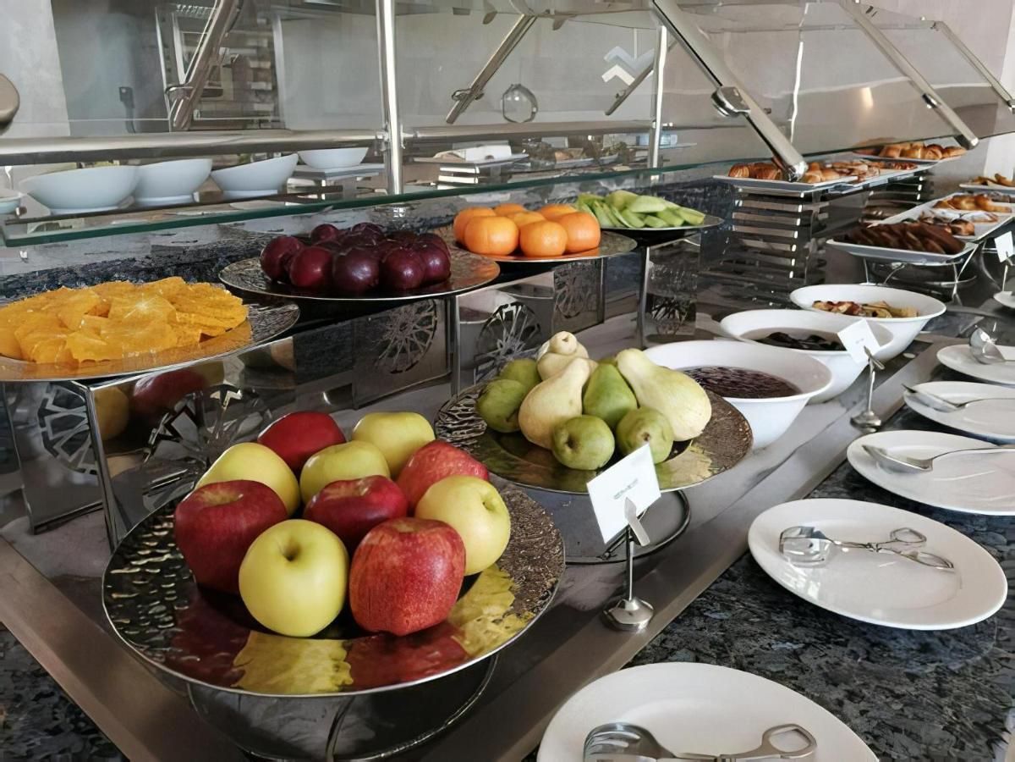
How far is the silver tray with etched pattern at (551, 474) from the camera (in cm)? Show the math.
Edges: (436, 432), (752, 445)
Actual size ≈ 25.3 cm
Size in the image = sqrt((752 - 436)^2 + (445 - 432)^2) = 316 px
Focal length ≈ 790 px
Depth = focal length * actual size / size in the image = 790 * 25.3 / 316 = 63.2 cm
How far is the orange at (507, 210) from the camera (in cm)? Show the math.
Edges: (492, 209), (527, 209)
Actual size ≈ 4.7 cm
Size in the image = 527 - 492 = 35 px
Depth = focal length * actual size / size in the image = 790 * 4.7 / 35 = 106.1 cm
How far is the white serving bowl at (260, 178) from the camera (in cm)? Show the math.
Edges: (211, 177), (298, 158)
Actual size ≈ 8.8 cm
Size in the image = sqrt((298 - 211)^2 + (177 - 158)^2) = 89 px
Depth = focal length * actual size / size in the image = 790 * 8.8 / 89 = 78.1 cm
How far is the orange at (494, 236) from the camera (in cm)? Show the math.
Edges: (463, 236), (519, 236)
Actual size ≈ 7.1 cm
Size in the image = 519 - 463 = 56 px
Depth = focal length * actual size / size in the image = 790 * 7.1 / 56 = 100.2 cm
